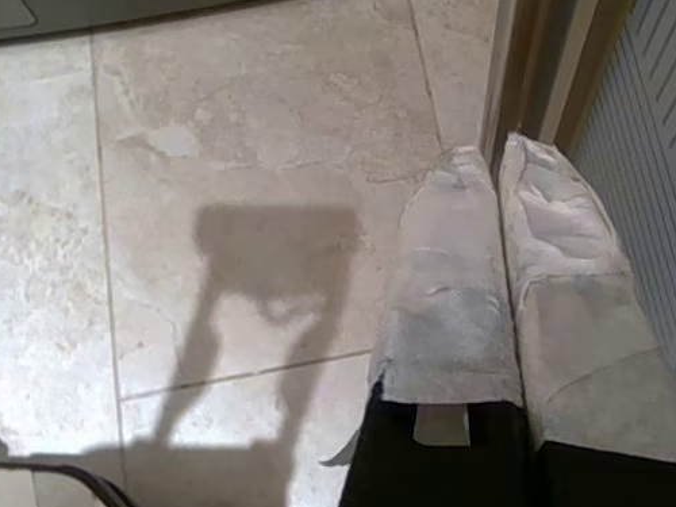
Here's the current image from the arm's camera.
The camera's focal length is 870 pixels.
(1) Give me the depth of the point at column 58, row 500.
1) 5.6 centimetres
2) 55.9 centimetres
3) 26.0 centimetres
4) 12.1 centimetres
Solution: 2
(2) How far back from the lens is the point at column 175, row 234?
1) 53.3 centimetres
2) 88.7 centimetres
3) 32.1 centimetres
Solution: 2
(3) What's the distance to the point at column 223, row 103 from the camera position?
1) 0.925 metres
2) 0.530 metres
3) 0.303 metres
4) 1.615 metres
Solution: 1
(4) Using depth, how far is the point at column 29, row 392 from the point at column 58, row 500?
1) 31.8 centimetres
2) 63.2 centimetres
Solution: 1
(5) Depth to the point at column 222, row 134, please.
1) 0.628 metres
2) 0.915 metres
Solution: 2
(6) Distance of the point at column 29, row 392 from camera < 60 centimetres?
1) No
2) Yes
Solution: 1
